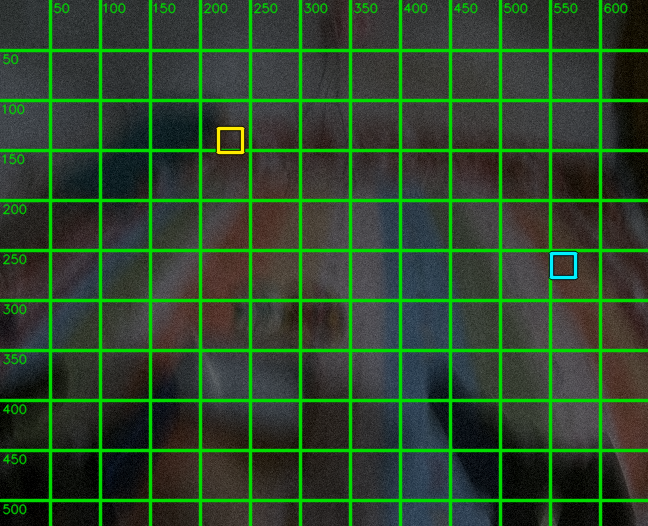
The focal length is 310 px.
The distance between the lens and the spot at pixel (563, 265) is 52 cm.
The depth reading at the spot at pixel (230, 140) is 105 cm.
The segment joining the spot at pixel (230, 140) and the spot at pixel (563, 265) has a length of 108 cm.
